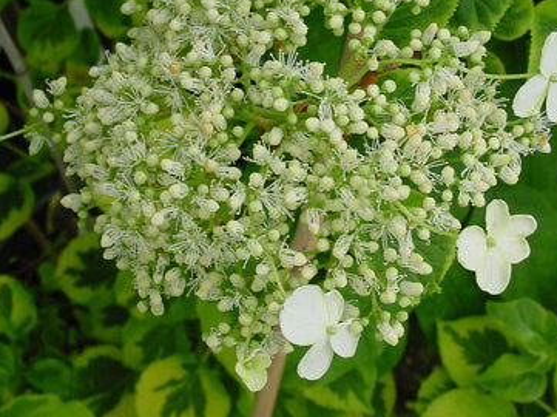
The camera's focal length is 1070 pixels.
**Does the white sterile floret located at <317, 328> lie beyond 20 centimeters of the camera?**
Yes

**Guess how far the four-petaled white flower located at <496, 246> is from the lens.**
33.8 centimeters

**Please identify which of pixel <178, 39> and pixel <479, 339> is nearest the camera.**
Pixel <178, 39>

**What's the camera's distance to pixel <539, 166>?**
49.7 centimeters

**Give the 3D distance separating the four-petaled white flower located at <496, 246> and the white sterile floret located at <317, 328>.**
6.4 centimeters

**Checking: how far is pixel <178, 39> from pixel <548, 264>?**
24.8 centimeters

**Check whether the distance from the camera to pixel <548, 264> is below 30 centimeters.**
No

